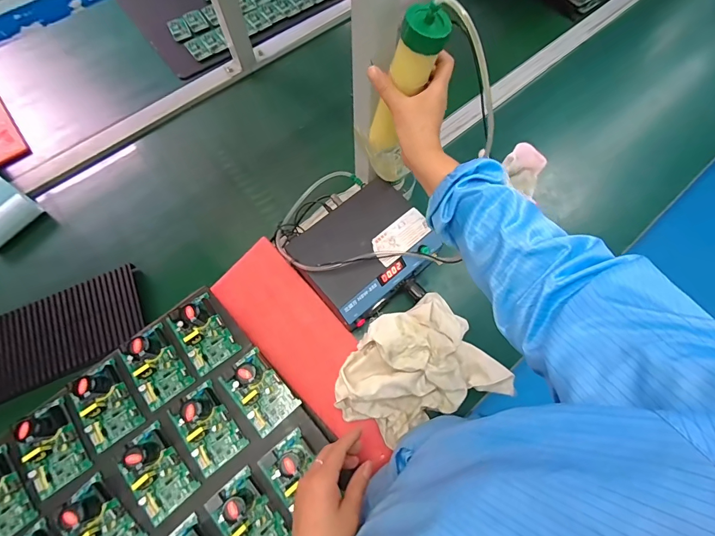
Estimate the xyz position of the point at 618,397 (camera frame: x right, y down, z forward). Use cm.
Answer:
(17.1, 8.4, 24.2)

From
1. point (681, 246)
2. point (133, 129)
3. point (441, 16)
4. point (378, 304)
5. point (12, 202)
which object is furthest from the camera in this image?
point (681, 246)

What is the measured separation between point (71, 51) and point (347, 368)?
97.7 cm

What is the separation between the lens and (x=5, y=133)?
30.95 inches

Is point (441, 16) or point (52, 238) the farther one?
point (52, 238)

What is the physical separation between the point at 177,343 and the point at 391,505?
0.40 metres

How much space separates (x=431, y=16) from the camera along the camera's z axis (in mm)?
376

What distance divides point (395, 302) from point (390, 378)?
0.15 m

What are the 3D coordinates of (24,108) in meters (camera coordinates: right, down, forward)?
(-0.709, -0.342, 0.810)

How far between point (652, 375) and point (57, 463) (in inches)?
26.91

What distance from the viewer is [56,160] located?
78.0cm

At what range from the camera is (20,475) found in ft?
1.69

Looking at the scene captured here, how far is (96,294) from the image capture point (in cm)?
65.1

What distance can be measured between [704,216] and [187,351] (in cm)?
228.1

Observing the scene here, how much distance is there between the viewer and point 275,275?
65.7 cm

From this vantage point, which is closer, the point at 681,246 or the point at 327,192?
the point at 327,192

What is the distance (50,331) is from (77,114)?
0.50m

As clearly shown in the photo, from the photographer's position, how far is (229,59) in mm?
861

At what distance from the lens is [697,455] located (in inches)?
6.80

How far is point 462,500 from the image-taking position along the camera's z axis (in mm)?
251

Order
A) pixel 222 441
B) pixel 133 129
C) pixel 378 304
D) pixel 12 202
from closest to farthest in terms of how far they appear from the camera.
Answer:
pixel 222 441 → pixel 378 304 → pixel 12 202 → pixel 133 129

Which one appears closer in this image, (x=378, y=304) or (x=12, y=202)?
(x=378, y=304)

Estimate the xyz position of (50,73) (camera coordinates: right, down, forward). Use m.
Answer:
(-0.691, -0.440, 0.852)
